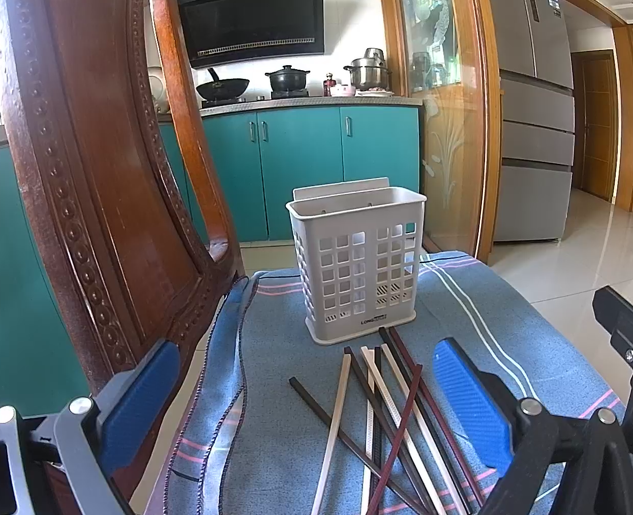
Measure how much further back the white slotted utensil holder located at (359,264) is relative to the point at (307,442). In cm, please.
=> Just about 9.4 cm.
Is the separation between the blue striped cloth located at (496,328) and the camera under 20 cm? (Y/N)
=> N.
What's the length of the vector from the white slotted utensil holder located at (359,264) to the blue striped cloth located at (496,328)? In cm, please.
=> They're about 19.5 cm apart.
Quick one: the point at (164,163) or the point at (219,343), which is farther out from the camera?
=> The point at (219,343) is the more distant one.
what's the real distance the point at (164,163) to the point at (307,442)
In cm, please.
=> Around 28.3 cm, point to point.
What's the 3D distance the point at (360,406) to the point at (285,360)? In cm, please.
=> About 9.9 cm apart.
how far is the point at (205,175) from the point at (549,252) in real life
In cm, please.
=> Around 192.1 cm.
